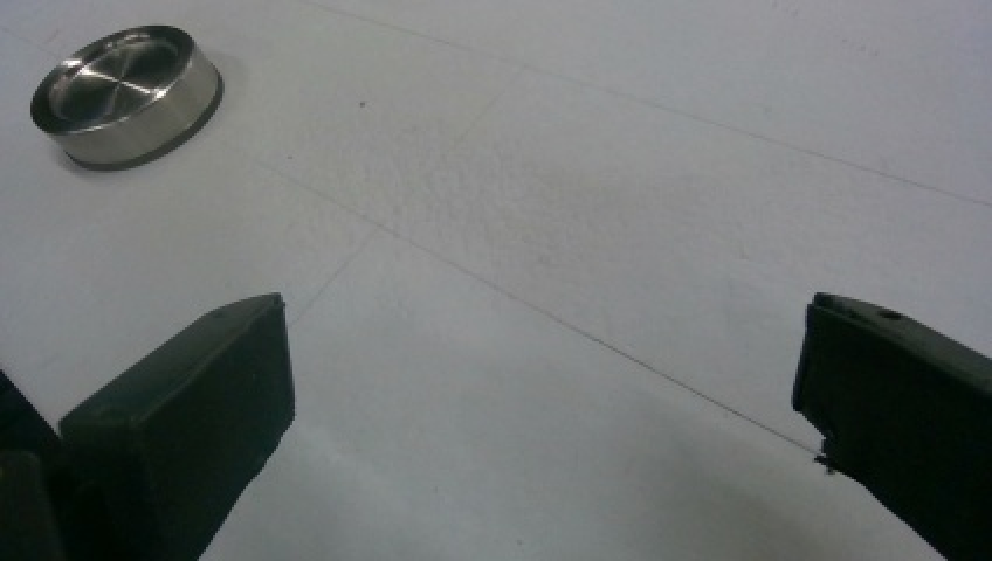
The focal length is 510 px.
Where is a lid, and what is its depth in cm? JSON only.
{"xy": [127, 94], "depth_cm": 20.9}
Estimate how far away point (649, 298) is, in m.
0.148
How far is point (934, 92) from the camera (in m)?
0.174
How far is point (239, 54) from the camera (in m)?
0.246
